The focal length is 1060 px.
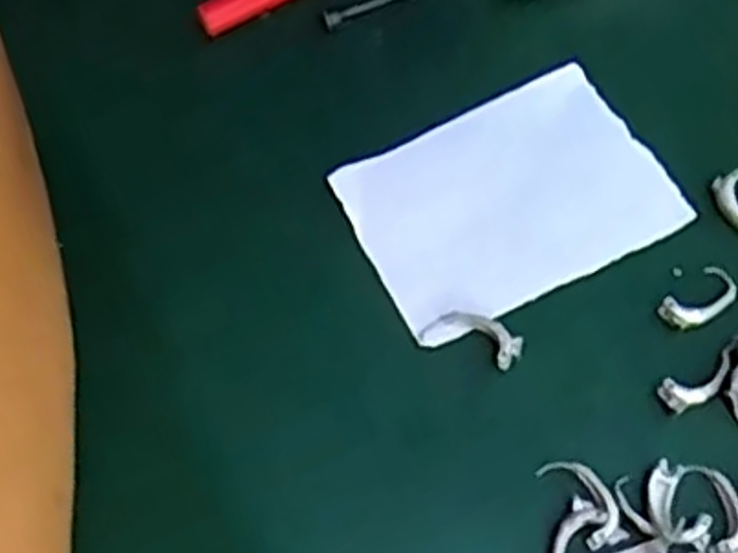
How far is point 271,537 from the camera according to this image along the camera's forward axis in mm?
240

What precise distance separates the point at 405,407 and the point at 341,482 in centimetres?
2.3

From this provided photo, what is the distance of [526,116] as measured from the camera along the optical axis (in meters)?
0.276

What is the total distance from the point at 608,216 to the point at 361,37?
8.2cm

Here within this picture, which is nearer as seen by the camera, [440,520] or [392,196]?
[440,520]

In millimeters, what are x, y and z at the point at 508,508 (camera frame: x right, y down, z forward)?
(31, 52, 237)

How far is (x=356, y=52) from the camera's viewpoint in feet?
0.942

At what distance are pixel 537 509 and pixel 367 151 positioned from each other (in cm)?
9.9

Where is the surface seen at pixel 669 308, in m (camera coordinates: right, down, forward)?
(0.071, 0.008, 0.250)

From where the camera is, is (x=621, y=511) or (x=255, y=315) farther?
(x=255, y=315)

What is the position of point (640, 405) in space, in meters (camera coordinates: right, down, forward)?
(0.063, 0.030, 0.245)

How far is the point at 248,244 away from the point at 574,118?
9.0 cm

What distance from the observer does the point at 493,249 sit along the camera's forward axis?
0.259m

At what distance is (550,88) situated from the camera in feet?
0.912

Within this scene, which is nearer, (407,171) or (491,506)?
(491,506)

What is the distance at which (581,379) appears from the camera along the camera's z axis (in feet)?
0.815

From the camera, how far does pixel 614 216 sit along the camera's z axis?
10.40 inches

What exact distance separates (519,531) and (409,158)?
0.320 ft

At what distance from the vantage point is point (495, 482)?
9.45 inches

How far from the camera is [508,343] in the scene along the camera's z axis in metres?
0.247
